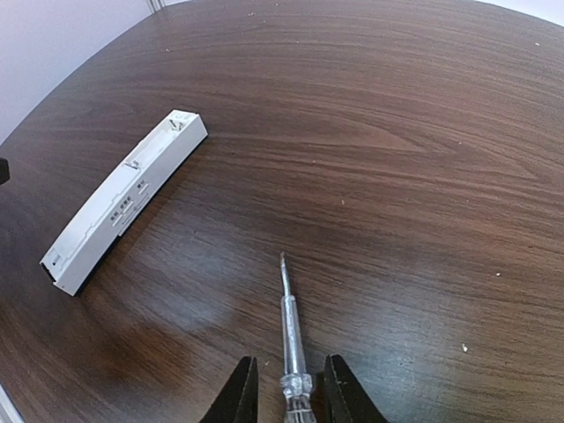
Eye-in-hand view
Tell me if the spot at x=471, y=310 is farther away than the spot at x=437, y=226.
nope
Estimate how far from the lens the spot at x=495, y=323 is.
approximately 109 millimeters
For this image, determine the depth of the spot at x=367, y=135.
approximately 191 millimeters
